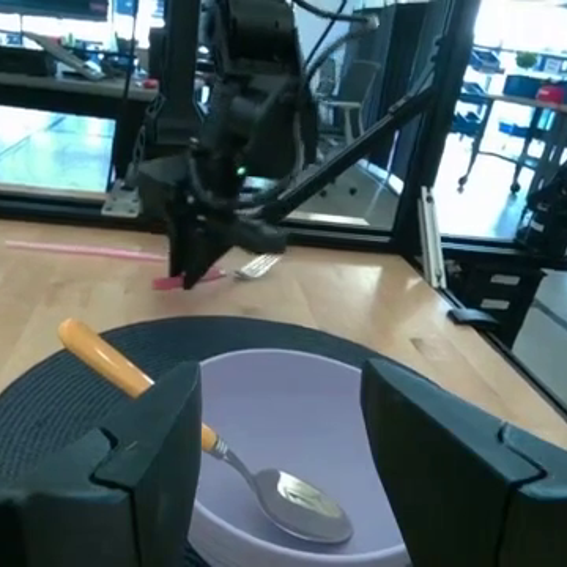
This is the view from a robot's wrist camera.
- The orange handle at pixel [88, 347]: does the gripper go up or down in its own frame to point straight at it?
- Move the gripper down.
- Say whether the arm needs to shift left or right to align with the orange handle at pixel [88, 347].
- Left for the orange handle at pixel [88, 347].
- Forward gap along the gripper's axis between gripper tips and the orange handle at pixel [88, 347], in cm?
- Still 9.4 centimeters.
